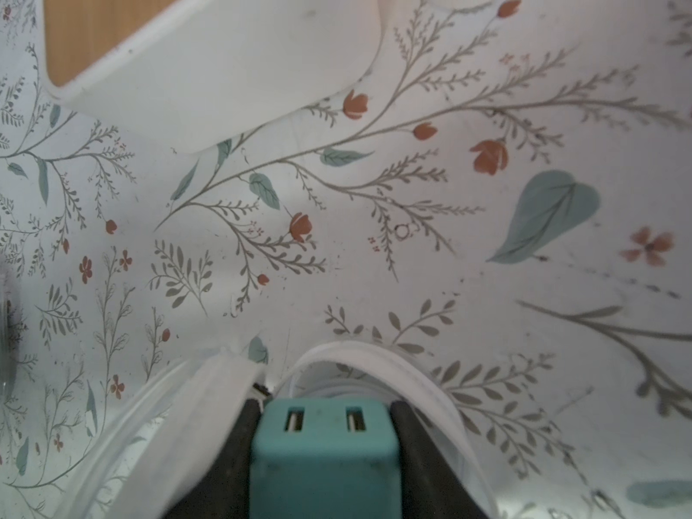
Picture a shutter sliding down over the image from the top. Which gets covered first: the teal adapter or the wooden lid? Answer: the wooden lid
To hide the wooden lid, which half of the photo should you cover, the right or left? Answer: left
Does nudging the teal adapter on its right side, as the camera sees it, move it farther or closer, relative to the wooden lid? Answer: closer
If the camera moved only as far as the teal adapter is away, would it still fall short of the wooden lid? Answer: yes
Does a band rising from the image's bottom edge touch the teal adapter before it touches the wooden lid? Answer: yes
